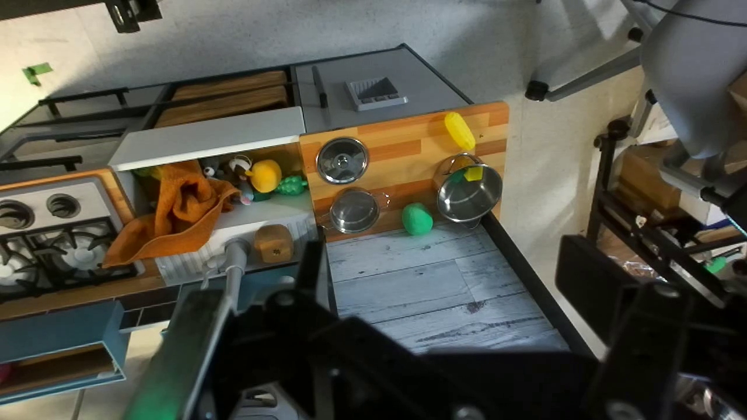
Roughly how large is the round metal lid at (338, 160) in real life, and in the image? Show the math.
True span ~ 9.4 cm
Edges: (316, 160), (367, 160)
Apparent span = 367 - 316 = 51 px
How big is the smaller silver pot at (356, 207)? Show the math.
True span ~ 9.4 cm
Edges: (333, 203), (378, 218)
Apparent span = sqrt((378 - 333)**2 + (218 - 203)**2) = 47 px
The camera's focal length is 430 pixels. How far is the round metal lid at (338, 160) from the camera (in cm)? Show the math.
Depth = focal length * true span / apparent span = 430 * 9.4 / 51 = 79.3 cm
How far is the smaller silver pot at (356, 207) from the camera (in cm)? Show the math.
Depth = focal length * true span / apparent span = 430 * 9.4 / 47 = 86.0 cm
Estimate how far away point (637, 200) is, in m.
1.531
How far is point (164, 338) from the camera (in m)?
0.097
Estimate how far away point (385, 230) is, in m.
0.890
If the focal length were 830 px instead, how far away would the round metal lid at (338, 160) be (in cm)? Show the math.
Depth = focal length * true span / apparent span = 830 * 9.4 / 51 = 153.0 cm
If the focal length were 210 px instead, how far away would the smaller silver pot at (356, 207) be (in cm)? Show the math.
Depth = focal length * true span / apparent span = 210 * 9.4 / 47 = 42.0 cm
